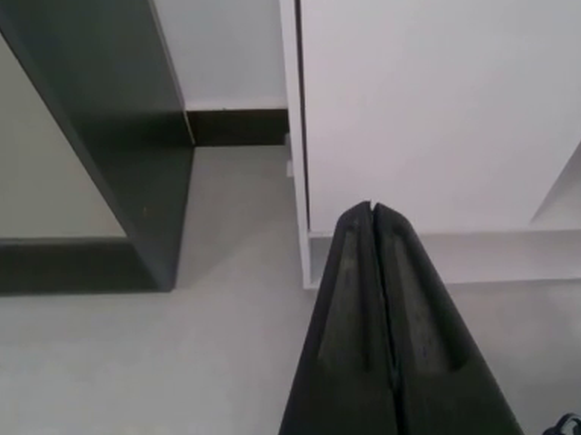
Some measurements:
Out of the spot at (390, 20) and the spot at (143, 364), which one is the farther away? the spot at (143, 364)
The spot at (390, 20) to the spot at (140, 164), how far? 37.2 cm
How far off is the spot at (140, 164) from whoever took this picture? 62.7 cm
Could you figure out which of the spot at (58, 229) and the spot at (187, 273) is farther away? the spot at (187, 273)
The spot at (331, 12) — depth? 36.6 cm
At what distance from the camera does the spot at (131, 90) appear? 60.9 cm
